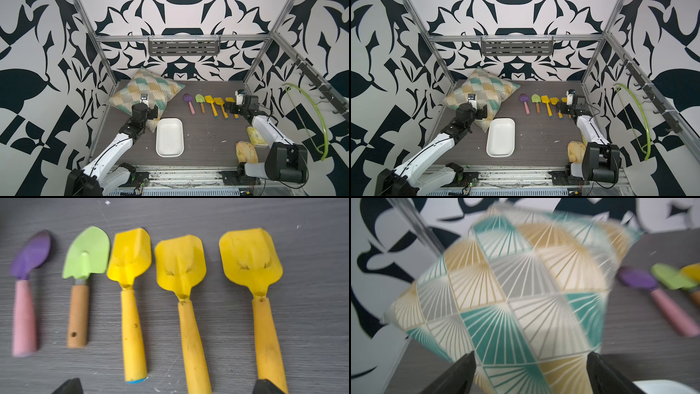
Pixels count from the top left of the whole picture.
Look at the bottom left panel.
Operator: How far is the green-bladed wooden-handled trowel @ (81, 276) from the end of the gripper fingers? No need to be exact.
Robot: Right now, the green-bladed wooden-handled trowel @ (81, 276) is 0.24 meters from the gripper tips.
Operator: right of the claw: the purple-bladed pink-handled scoop @ (24, 293)?
Robot: No.
Operator: how far is the purple-bladed pink-handled scoop @ (24, 293) in front of gripper along the direction its pointing
No need to be exact.
Robot: In the pointing direction, the distance still to close between the jaws and the purple-bladed pink-handled scoop @ (24, 293) is 0.17 meters.
